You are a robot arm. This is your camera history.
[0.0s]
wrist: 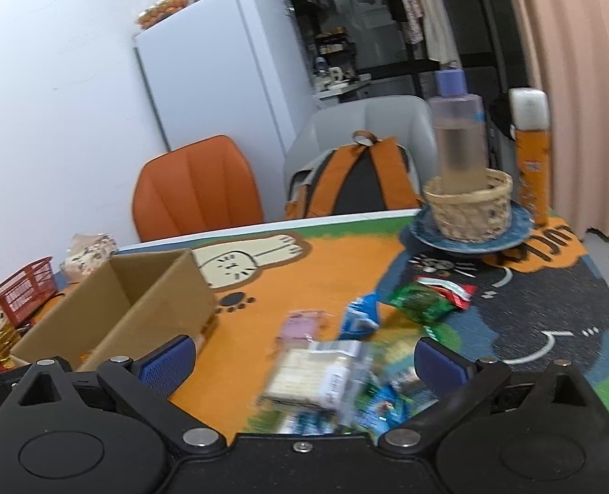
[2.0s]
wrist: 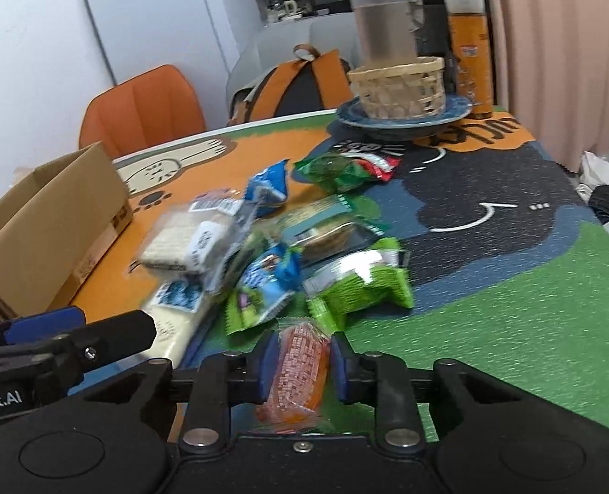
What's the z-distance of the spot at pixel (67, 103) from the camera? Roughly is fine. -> 941 millimetres.
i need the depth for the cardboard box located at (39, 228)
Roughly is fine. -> 231 millimetres.
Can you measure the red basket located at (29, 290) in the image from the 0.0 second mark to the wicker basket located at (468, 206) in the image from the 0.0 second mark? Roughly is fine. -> 846 millimetres.
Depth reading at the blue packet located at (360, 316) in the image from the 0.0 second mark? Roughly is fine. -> 304 millimetres.
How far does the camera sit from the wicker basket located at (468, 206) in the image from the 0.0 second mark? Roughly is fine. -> 353 millimetres.
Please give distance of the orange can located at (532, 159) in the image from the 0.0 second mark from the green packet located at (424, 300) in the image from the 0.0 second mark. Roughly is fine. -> 250 millimetres.
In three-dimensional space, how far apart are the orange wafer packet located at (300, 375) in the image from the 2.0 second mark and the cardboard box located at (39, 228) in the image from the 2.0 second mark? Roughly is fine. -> 259 millimetres.
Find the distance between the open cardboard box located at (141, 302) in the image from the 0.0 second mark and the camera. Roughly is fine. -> 288 millimetres.
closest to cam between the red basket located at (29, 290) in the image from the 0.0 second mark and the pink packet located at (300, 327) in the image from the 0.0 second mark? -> The pink packet.
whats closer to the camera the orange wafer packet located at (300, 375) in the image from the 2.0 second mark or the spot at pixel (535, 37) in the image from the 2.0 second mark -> The orange wafer packet located at (300, 375) in the image from the 2.0 second mark.
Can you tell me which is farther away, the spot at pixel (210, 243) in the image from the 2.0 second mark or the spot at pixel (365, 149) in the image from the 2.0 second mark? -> The spot at pixel (365, 149) in the image from the 2.0 second mark.
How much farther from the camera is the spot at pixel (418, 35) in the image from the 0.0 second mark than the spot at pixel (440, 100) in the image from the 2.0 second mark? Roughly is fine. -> 1664 millimetres.
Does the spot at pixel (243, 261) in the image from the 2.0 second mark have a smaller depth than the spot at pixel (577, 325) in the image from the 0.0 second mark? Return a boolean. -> True
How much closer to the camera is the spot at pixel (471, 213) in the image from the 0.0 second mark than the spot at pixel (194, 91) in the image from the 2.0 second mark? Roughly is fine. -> 682 millimetres.
